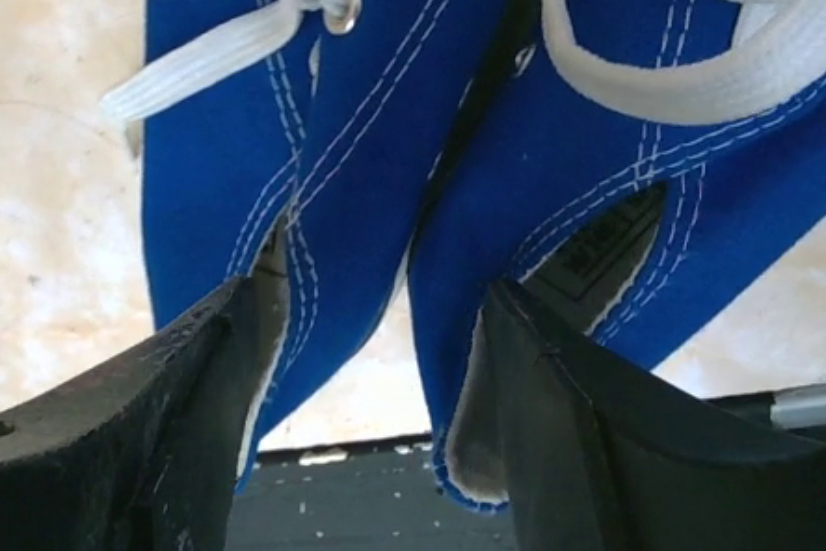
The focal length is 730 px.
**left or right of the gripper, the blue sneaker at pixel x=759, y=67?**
right

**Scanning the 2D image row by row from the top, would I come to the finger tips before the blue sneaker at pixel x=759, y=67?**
no

